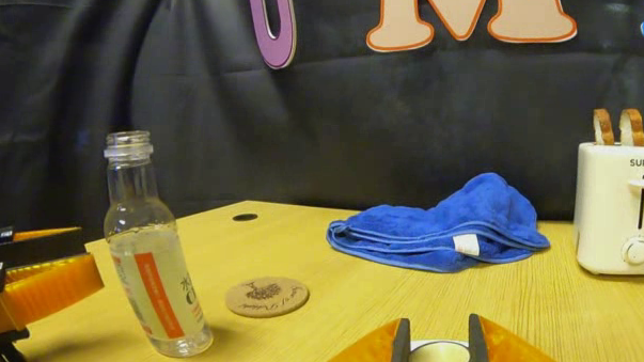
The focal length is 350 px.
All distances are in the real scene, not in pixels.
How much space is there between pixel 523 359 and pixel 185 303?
0.250 metres

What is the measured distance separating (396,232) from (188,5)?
0.903 meters

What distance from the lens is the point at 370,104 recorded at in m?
0.642

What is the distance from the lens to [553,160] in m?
0.499

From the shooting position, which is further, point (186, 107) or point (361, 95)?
point (186, 107)

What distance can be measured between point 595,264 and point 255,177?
2.391 feet

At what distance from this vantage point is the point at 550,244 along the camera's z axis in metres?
0.439

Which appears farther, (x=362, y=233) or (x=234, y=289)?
(x=362, y=233)

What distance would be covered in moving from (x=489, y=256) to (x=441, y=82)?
0.357m

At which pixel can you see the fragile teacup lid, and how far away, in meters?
[439,361], 0.109 meters

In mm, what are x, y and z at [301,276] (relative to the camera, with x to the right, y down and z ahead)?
(-33, 139, 437)

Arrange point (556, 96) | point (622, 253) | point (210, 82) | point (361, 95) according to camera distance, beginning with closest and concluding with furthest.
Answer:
point (622, 253)
point (556, 96)
point (361, 95)
point (210, 82)

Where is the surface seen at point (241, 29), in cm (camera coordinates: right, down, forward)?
(-22.1, -39.6, 74.3)

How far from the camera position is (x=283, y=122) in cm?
74.7

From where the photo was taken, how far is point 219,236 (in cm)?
62.2

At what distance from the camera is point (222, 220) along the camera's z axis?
2.421ft

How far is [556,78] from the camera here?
0.458 metres

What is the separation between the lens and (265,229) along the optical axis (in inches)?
25.88
